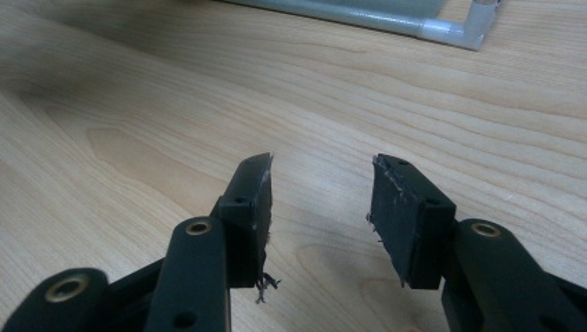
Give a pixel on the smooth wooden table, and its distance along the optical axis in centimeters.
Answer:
(137, 89), 21.8 centimeters

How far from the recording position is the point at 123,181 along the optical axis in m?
0.173

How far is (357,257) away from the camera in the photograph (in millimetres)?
124

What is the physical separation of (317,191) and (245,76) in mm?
102

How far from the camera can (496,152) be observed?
13.7cm

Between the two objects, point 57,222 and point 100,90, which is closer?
point 57,222

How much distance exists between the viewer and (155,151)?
181 millimetres

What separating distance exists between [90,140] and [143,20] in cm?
14.0

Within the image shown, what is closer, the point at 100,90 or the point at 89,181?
the point at 89,181

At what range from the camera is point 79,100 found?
225mm

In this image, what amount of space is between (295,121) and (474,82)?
98 millimetres

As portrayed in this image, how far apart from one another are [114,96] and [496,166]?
24.4cm

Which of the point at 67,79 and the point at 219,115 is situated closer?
the point at 219,115

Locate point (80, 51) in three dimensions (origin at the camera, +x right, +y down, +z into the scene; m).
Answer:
(-0.188, -0.102, 0.265)

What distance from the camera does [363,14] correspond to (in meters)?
0.199

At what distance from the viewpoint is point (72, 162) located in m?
0.190

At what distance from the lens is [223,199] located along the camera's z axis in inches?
3.02

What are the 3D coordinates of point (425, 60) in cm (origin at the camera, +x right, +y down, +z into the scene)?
(7.9, -6.3, 17.6)
